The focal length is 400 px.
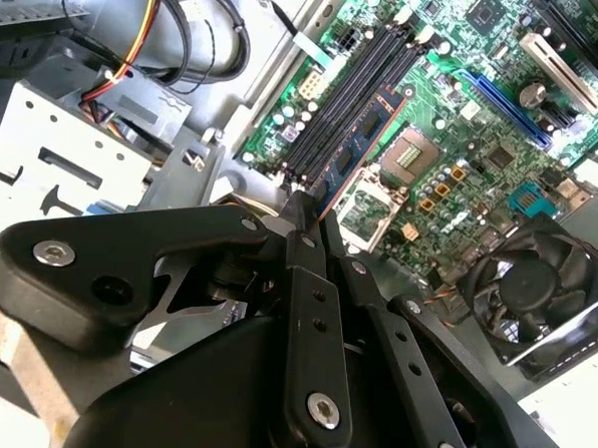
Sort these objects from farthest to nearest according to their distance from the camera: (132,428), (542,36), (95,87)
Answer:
(542,36), (95,87), (132,428)

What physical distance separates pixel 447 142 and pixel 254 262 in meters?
0.278

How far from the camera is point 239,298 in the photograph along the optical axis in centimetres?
11.0

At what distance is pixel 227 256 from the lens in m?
0.104

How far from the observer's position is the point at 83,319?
0.064 meters

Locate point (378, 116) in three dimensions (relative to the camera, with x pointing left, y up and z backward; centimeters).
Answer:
(-2.8, 3.8, -14.0)

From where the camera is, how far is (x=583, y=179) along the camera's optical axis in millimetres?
339

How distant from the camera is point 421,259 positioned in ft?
1.307

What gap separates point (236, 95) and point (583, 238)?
29.5cm

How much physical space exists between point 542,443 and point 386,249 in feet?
1.009

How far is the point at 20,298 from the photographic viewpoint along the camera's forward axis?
0.065 meters

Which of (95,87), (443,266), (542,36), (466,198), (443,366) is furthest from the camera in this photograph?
(443,266)

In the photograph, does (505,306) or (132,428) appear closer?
(132,428)

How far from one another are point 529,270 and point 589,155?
0.132 meters

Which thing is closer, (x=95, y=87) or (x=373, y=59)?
(x=95, y=87)

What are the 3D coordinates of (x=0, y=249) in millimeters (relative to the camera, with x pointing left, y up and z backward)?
(51, -4, -66)

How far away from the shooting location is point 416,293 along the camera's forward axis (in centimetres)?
39.2

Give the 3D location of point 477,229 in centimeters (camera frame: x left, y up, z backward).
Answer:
(-17.1, -0.5, -38.3)

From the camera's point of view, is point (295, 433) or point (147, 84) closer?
point (295, 433)

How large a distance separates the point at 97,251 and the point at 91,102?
0.228 m

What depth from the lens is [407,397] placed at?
0.073 meters

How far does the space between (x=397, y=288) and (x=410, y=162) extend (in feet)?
0.383

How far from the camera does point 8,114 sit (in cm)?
16.7
